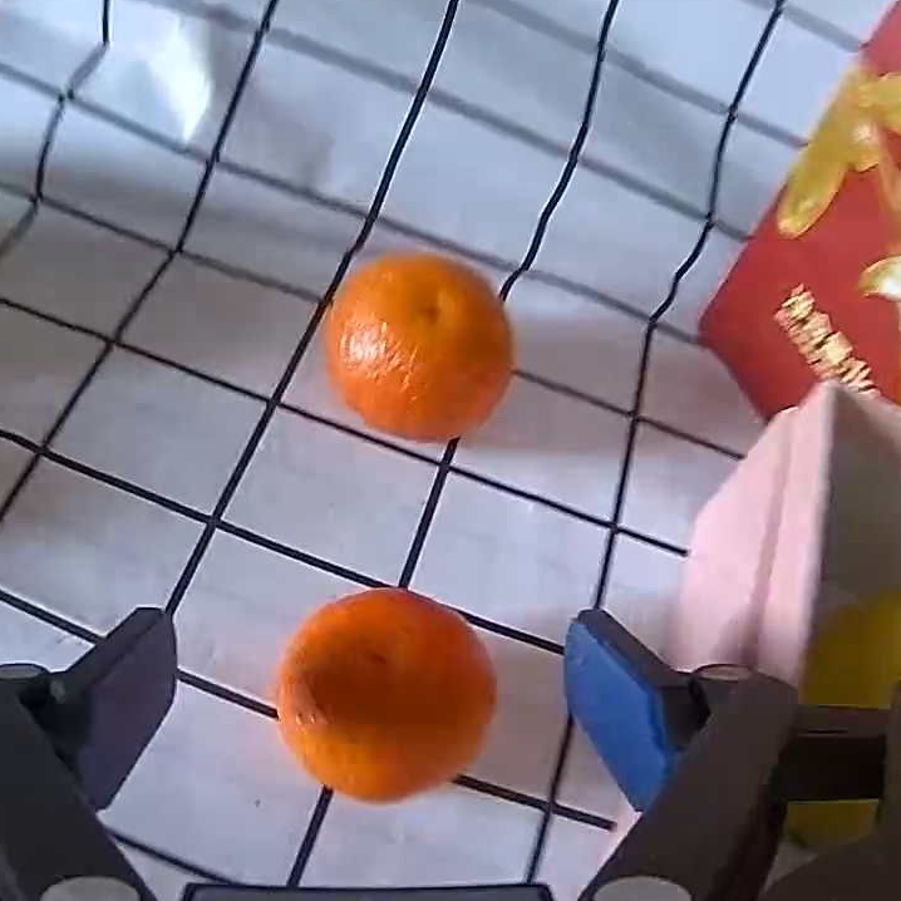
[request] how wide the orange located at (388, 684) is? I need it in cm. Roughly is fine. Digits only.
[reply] 4
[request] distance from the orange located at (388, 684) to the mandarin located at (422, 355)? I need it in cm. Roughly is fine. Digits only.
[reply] 8
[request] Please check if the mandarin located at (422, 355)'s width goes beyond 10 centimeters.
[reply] Nope.
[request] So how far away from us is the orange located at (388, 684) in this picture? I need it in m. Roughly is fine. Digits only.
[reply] 0.17
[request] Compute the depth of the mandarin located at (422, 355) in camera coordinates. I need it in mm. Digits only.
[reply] 218
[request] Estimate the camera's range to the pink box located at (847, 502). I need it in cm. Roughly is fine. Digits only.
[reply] 19
